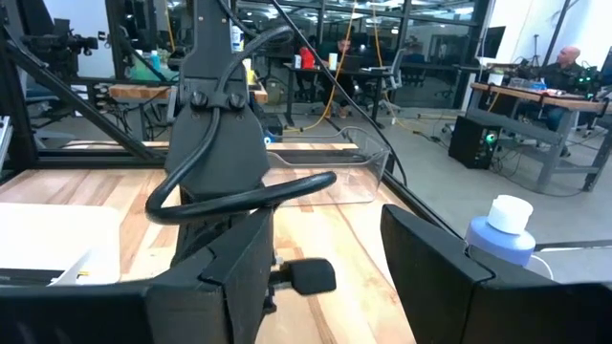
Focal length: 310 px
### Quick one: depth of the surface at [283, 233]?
48.9 cm.

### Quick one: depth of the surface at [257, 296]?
8.5 cm.

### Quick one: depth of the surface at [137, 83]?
168.3 cm.

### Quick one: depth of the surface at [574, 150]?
313.8 cm.

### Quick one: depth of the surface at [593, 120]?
285.5 cm.

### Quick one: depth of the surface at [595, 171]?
291.0 cm.

